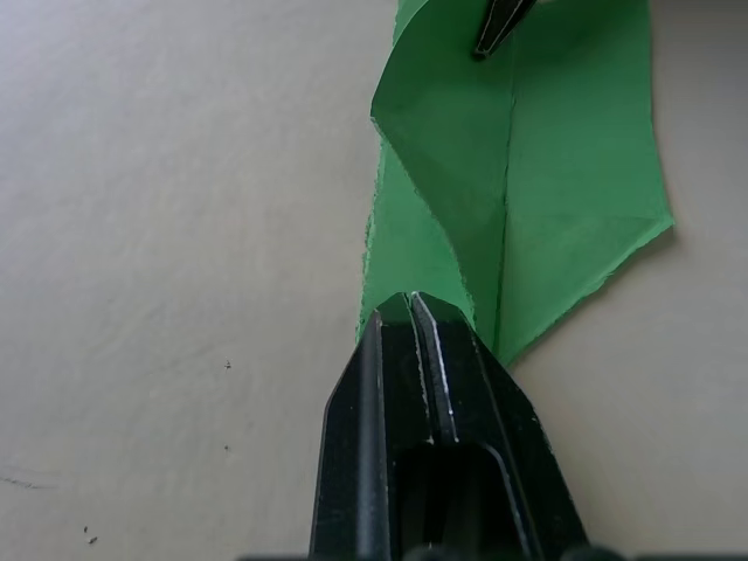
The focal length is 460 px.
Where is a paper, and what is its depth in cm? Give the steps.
Location: (520, 189)
Edge pixels: (378, 181), (660, 181)
Size in pixels = 660 − 378 = 282 px
Physical size ≈ 7.0 cm
Distance from the camera = focal length × physical size ÷ size in pixels = 460 × 7.0 ÷ 282 = 11.4 cm
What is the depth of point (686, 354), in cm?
9.6
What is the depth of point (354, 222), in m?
0.11
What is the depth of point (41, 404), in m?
0.10
